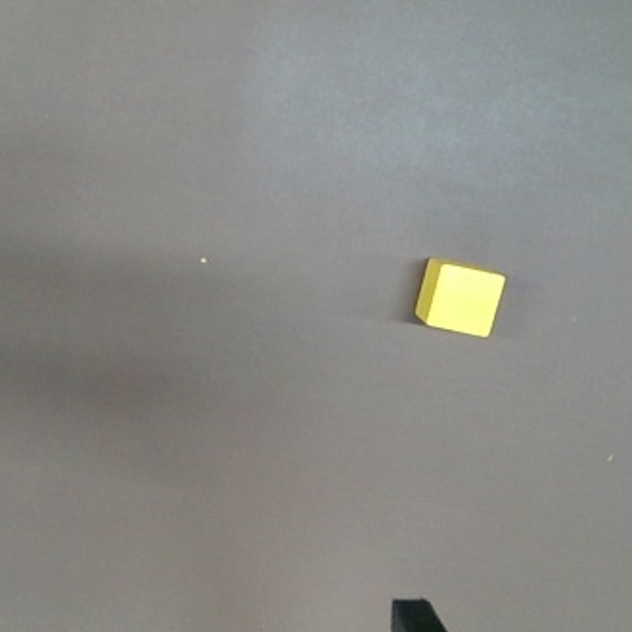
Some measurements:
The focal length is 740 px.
[request] Not the length, the width: how wide is the small yellow cube?
A. 14 centimetres B. 23 centimetres C. 9 centimetres D. 6 centimetres
[reply] D
